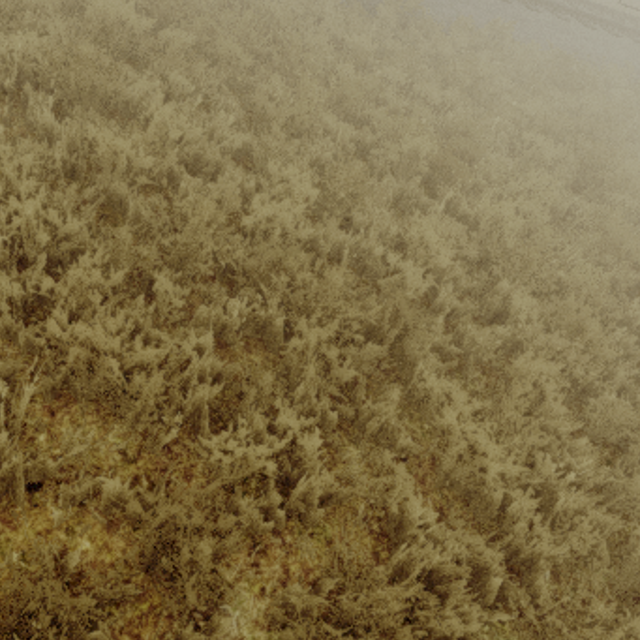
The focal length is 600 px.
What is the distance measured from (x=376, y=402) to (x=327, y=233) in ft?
5.40

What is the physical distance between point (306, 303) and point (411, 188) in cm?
270

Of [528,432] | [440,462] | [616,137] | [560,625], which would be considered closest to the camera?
[560,625]

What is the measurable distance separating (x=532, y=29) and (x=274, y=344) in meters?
12.4

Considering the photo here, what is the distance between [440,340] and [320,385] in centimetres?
134

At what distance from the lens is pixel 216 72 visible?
21.3 feet

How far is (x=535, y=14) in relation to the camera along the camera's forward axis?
14.1 meters

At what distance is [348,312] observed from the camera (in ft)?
16.1

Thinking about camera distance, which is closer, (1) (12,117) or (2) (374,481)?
(2) (374,481)

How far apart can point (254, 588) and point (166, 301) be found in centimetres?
195

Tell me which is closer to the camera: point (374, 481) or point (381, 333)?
point (374, 481)

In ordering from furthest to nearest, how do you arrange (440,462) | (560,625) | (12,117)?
(12,117)
(440,462)
(560,625)

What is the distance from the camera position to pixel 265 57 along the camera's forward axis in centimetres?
807

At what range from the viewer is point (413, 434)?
15.8 feet

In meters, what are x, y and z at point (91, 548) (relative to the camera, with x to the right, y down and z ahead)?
(-1.24, 1.20, 3.36)

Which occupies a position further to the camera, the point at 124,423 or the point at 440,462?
the point at 440,462

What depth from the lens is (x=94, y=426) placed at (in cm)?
378

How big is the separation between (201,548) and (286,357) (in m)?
1.63

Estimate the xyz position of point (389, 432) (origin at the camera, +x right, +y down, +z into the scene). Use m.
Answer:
(0.48, 0.77, 4.52)

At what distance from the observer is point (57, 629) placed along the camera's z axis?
2.86 m

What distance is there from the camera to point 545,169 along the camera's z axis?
818 cm

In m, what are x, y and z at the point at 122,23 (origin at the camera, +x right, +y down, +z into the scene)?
(-2.40, -3.61, 6.73)

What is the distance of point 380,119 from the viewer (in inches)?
304
